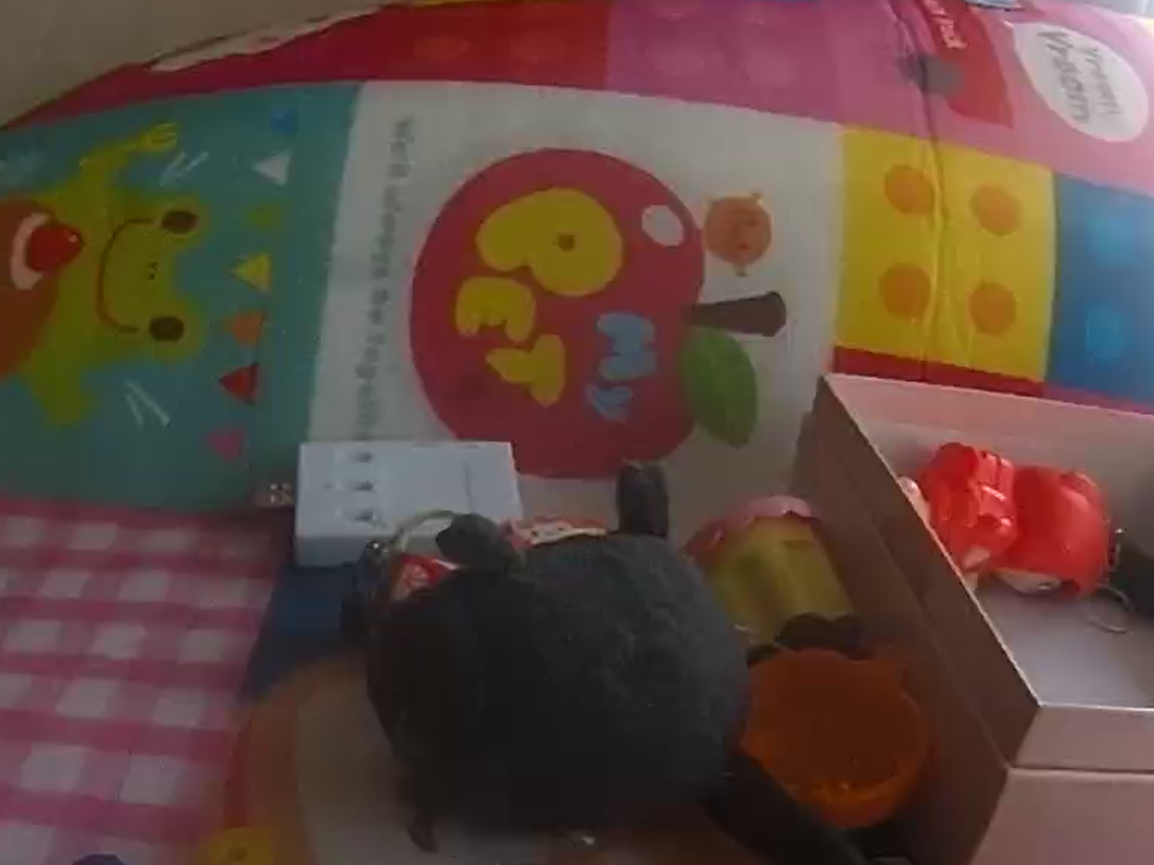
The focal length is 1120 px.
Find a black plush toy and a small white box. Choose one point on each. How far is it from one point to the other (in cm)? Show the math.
Black plush toy: pixel (565, 683), depth ≈ 24.3 cm
Small white box: pixel (356, 494), depth ≈ 38.0 cm
Difference across the image ≈ 8.2 cm
Depth difference = 38.0 - 24.3 = 13.7 cm
Total distance = √(difference across the image² + depth difference²) = √(8.2² + 13.7²) = 16.0 cm
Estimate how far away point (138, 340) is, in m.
0.41
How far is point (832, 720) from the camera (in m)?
0.28
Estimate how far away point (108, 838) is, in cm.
26.3
